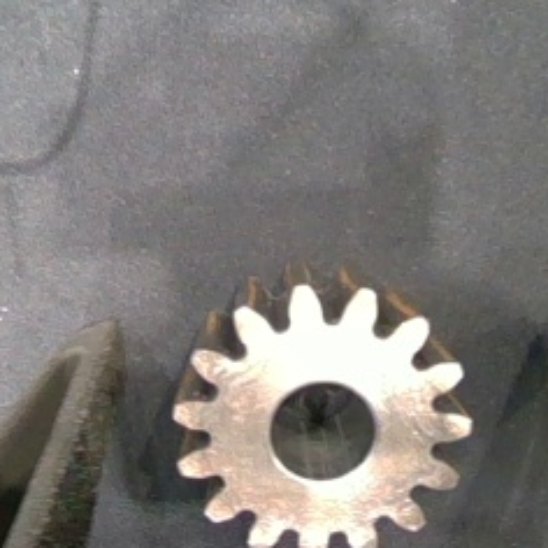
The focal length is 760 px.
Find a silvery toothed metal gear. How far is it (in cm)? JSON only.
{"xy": [314, 409], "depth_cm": 11.7}
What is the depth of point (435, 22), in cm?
11.3
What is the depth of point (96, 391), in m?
0.104
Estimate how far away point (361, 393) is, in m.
0.101
